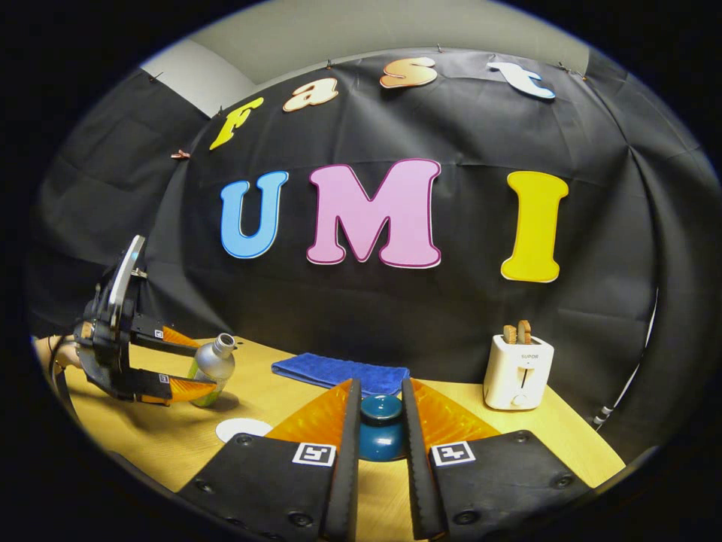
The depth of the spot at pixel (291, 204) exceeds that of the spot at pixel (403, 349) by 11.5 centimetres.
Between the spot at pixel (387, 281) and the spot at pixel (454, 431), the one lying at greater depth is the spot at pixel (387, 281).
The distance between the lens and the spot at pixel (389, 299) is 63.2 centimetres.
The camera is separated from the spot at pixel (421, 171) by 57.1 centimetres.
